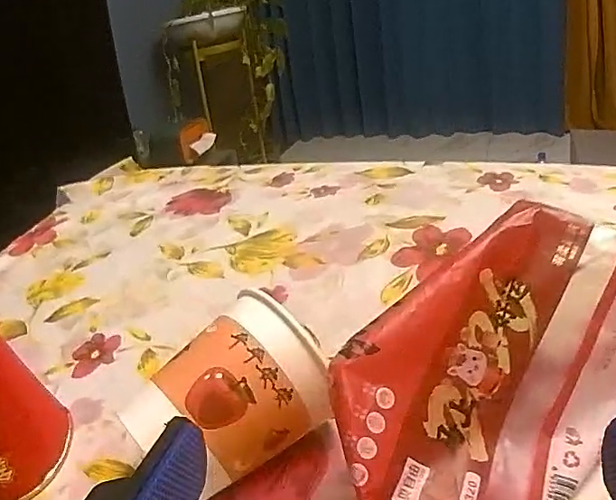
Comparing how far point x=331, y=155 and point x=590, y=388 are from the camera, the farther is point x=331, y=155.
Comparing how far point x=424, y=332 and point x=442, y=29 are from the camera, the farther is point x=442, y=29.
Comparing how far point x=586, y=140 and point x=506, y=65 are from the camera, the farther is point x=506, y=65.
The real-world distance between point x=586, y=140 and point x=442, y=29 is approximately 5 feet.
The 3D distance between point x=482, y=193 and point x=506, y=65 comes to 8 feet.
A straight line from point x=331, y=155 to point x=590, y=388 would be 9 feet long.
